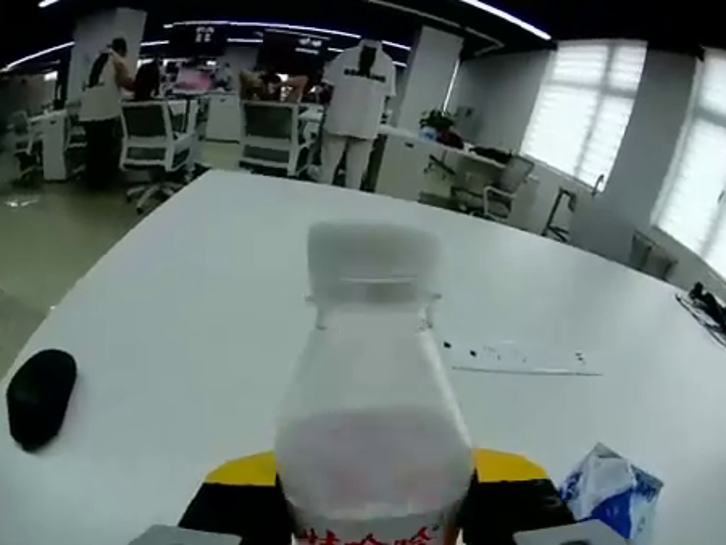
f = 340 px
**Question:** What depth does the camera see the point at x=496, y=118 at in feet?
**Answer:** 15.8

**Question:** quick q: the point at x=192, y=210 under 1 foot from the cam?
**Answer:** No

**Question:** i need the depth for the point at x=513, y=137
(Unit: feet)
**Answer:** 14.2

